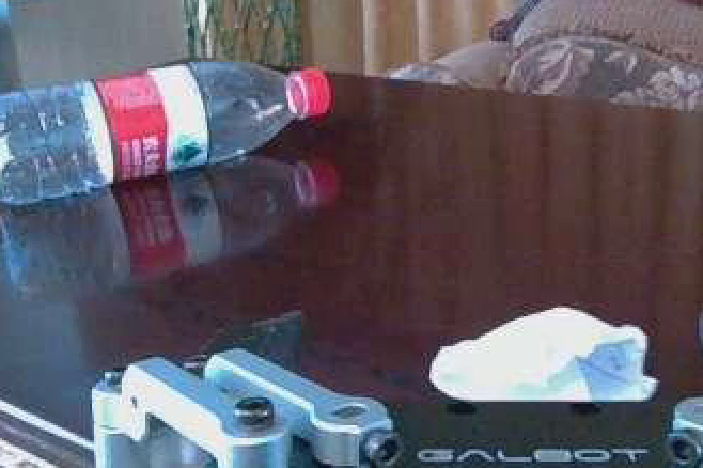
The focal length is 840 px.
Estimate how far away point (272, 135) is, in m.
0.541
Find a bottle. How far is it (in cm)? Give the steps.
Pixel: (67, 139)
Edges: (147, 71), (164, 172)
Span in pixels = √((164 − 147)² + (172 − 71)²) = 102 px
Physical span ≈ 6.0 cm
Depth = focal length × physical span ÷ span in pixels = 840 × 6.0 ÷ 102 = 49.4 cm
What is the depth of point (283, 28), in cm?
230.1
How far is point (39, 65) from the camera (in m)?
2.564
